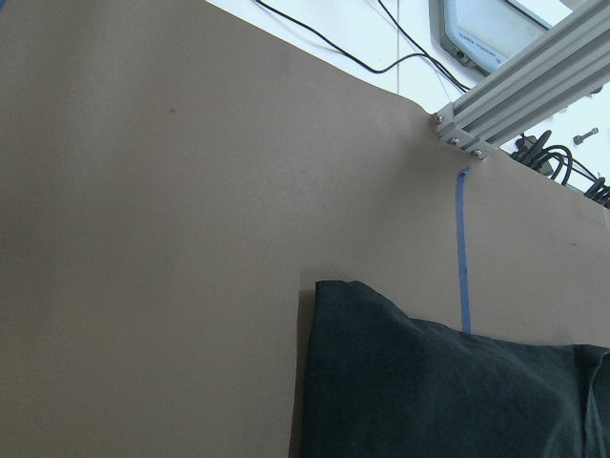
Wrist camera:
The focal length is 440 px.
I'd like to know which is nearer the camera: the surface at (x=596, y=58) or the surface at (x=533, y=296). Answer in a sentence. Measured from the camera, the closer of the surface at (x=596, y=58) and the surface at (x=533, y=296) is the surface at (x=596, y=58).
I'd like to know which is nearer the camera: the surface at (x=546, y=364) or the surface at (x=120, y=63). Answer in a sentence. Measured from the camera, the closer of the surface at (x=546, y=364) and the surface at (x=120, y=63) is the surface at (x=120, y=63).
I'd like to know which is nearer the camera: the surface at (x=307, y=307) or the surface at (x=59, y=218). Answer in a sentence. Measured from the camera, the closer of the surface at (x=307, y=307) and the surface at (x=59, y=218) is the surface at (x=59, y=218).
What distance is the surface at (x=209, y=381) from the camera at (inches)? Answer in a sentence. The range from the camera to the surface at (x=209, y=381) is 10.4 in.
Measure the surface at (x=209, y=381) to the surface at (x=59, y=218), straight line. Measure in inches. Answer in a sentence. The distance from the surface at (x=209, y=381) to the surface at (x=59, y=218) is 5.0 in.
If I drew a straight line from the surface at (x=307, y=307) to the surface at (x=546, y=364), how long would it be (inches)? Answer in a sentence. The surface at (x=307, y=307) and the surface at (x=546, y=364) are 10.0 in apart.
